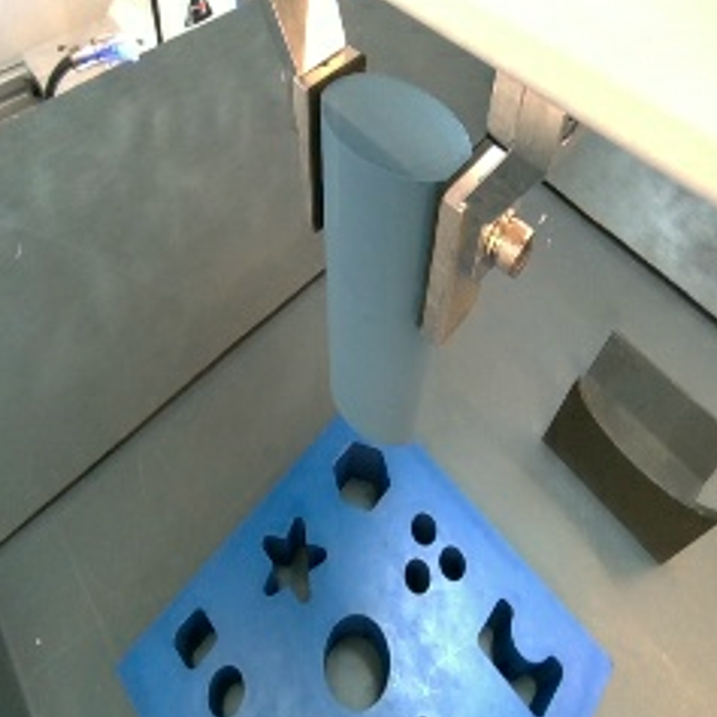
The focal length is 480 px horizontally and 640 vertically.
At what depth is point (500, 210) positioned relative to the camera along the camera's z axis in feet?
0.370

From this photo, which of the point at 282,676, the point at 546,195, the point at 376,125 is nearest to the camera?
the point at 376,125

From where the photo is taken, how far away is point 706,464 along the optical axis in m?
0.409

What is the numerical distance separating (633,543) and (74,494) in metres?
0.473

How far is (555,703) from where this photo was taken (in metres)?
0.299

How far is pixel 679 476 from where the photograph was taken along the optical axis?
41.1 cm

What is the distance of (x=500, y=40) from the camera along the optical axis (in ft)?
0.248

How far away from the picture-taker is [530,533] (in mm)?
399

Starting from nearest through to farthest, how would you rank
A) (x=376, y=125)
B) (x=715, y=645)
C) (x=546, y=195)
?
(x=376, y=125)
(x=715, y=645)
(x=546, y=195)

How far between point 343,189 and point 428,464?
0.263m

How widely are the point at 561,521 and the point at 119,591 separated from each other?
0.362m

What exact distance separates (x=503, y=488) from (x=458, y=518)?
8.5 cm

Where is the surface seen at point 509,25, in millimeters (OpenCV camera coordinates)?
(24, -39, 73)

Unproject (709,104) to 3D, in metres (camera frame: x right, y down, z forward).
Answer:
(0.046, -0.025, 0.062)

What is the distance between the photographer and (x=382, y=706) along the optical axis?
294mm

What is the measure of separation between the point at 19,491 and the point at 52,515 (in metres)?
0.029

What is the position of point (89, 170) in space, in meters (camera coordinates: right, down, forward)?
(-0.223, -0.117, 0.386)

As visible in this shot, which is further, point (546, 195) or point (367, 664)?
point (546, 195)

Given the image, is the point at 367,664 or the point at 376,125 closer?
the point at 376,125

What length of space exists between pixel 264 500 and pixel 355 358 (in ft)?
0.699

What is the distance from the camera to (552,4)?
7.0 cm

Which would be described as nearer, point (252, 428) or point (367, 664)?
point (367, 664)

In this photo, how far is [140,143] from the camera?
1.335 ft
